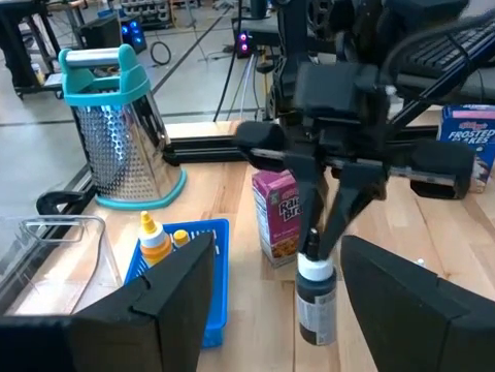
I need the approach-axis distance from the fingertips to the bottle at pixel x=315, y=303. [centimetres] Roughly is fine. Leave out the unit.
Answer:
13
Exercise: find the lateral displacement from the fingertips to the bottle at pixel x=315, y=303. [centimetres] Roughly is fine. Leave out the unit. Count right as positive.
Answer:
+4
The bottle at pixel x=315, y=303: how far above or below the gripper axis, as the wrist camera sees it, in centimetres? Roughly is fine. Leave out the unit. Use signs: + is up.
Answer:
-12
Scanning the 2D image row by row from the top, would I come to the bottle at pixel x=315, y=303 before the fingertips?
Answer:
no
